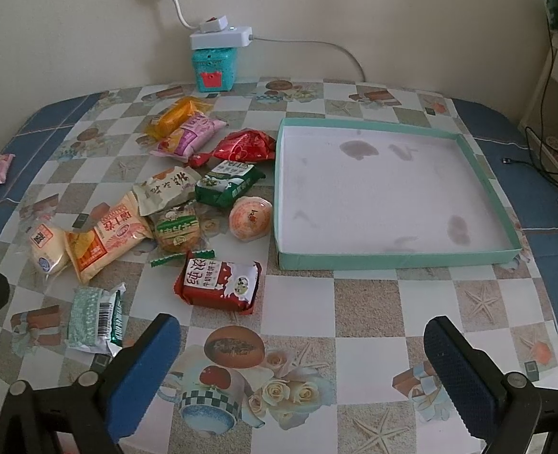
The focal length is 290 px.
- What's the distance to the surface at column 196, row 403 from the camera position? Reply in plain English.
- From where the picture was taken, the surface at column 196, row 403 is about 8.0 inches away.
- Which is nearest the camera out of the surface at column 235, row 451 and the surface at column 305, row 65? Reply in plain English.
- Depth-wise, of the surface at column 235, row 451 and the surface at column 305, row 65, the nearer is the surface at column 235, row 451.
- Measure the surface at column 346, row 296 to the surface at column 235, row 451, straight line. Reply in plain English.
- The straight-line distance between the surface at column 346, row 296 and the surface at column 235, row 451 is 6.8 inches.
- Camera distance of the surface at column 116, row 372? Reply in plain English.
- The surface at column 116, row 372 sits 2.7 inches from the camera.
